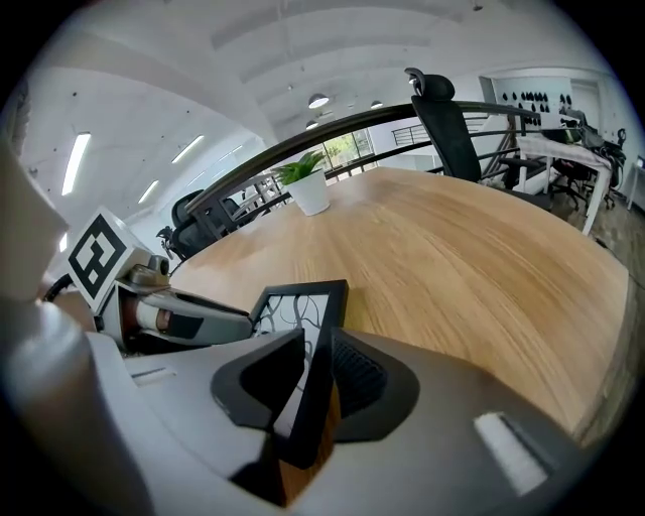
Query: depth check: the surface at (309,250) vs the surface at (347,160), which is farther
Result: The surface at (347,160)
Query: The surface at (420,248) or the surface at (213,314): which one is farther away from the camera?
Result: The surface at (420,248)
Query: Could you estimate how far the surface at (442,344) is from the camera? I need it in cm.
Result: 8.4 cm
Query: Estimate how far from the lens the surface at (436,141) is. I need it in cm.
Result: 42.9 cm
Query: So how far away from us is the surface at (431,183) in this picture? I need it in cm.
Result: 28.6 cm
